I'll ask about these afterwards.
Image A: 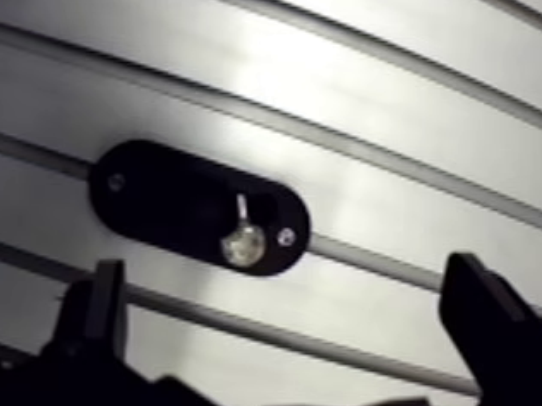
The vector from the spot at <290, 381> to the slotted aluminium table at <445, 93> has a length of 16 centimeters.
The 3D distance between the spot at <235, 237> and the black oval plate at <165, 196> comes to 5 centimeters.
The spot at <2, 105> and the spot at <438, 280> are 24 centimeters apart.
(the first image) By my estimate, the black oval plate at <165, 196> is 29 centimeters from the camera.
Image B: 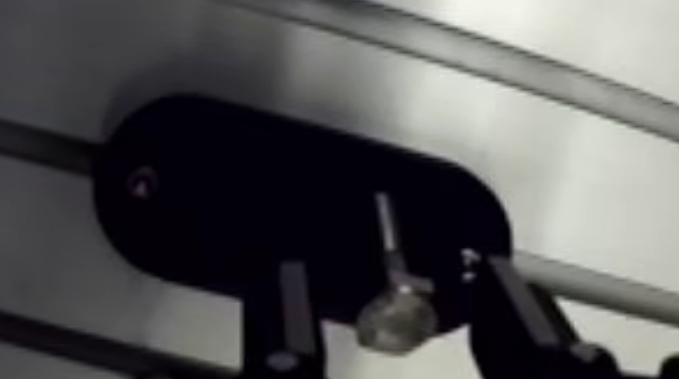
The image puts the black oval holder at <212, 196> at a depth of 21 centimeters.
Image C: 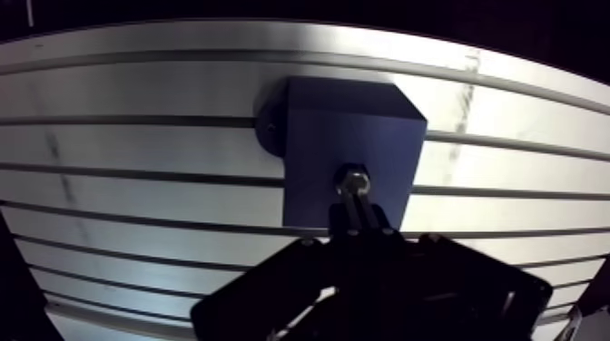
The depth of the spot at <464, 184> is 27 centimeters.
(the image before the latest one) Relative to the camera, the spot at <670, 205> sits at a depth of 24 centimeters.
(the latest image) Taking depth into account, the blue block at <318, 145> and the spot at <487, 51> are 16 centimeters apart.
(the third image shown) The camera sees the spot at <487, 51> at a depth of 22 centimeters.
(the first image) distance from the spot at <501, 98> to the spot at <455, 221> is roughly 7 centimeters
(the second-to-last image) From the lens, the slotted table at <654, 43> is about 22 centimeters away.
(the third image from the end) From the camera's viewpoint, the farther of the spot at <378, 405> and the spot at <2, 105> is the spot at <378, 405>.
